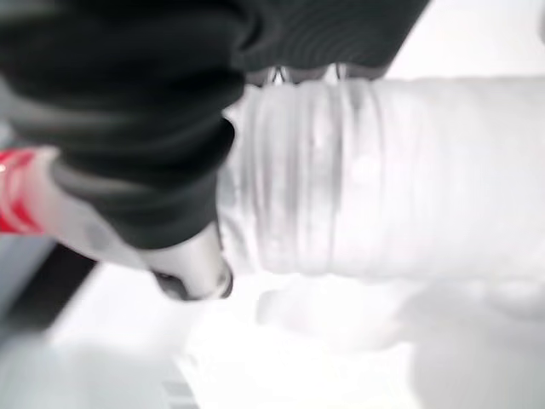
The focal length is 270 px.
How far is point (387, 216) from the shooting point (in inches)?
3.09

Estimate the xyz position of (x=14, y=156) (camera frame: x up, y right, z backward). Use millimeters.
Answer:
(25, -102, -111)

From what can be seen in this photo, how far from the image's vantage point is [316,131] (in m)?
0.080

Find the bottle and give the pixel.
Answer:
(375, 169)

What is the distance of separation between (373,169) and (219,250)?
0.172 ft

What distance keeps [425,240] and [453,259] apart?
12mm

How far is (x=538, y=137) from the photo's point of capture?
0.235 ft

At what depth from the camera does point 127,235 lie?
7.1cm

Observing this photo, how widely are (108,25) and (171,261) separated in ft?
0.188

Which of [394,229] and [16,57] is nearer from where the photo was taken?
[16,57]

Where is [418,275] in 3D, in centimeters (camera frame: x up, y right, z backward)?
(-2.0, 5.4, -9.2)

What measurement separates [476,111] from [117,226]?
0.103m

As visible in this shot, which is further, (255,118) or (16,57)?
(255,118)

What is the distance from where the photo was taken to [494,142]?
2.90 inches

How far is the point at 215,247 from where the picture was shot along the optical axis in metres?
0.085

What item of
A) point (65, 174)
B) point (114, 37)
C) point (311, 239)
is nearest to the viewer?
point (114, 37)

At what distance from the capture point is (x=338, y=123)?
0.258 feet

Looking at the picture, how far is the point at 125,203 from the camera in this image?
0.063 metres
